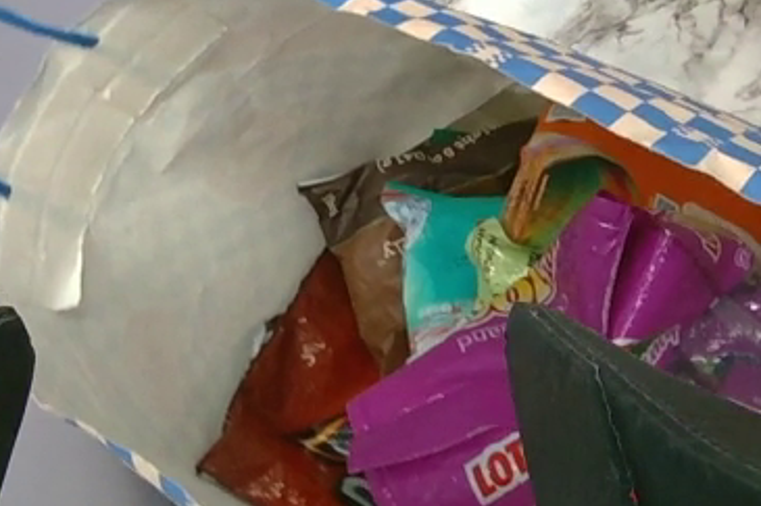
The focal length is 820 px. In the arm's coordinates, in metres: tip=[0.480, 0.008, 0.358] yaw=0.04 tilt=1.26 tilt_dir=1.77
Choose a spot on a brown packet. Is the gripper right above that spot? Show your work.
Brown packet: pixel (453, 163)
Where the gripper would land: (459, 402)
Offset right in the picture ≈ -0.029 m
Offset up in the picture ≈ 0.137 m
Picture right, in the arm's axes = (cos(yaw), sin(yaw)) = (cos(0.04), sin(0.04)) = (0.999, 0.040)
Picture up, in the arm's axes = (-sin(yaw), cos(yaw)) = (-0.040, 0.999)
Move = offset right · picture right + offset up · picture up = -0.029 · (0.999, 0.040) + 0.137 · (-0.040, 0.999) = (-0.034, 0.136) m
Target = tip + move = (0.480, 0.008) + (-0.034, 0.136) = (0.446, 0.144) m
Distance to move = √((-0.034)² + 0.136²) = 0.140 m
Lined up (within 0.02 m)? 0.140 ≥ 0.02, so no
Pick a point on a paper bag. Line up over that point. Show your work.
Paper bag: pixel (157, 232)
Where the gripper would land: (459, 402)
Offset right in the picture ≈ -0.149 m
Offset up in the picture ≈ 0.094 m
Picture right, in the arm's axes = (cos(yaw), sin(yaw)) = (cos(0.04), sin(0.04)) = (0.999, 0.040)
Picture up, in the arm's axes = (-sin(yaw), cos(yaw)) = (-0.040, 0.999)
Move = offset right · picture right + offset up · picture up = -0.149 · (0.999, 0.040) + 0.094 · (-0.040, 0.999) = (-0.153, 0.088) m
Target = tip + move = (0.480, 0.008) + (-0.153, 0.088) = (0.327, 0.096) m
Distance to move = √((-0.153)² + 0.088²) = 0.177 m
Already lined up (within 0.02 m)? 0.177 ≥ 0.02, so no
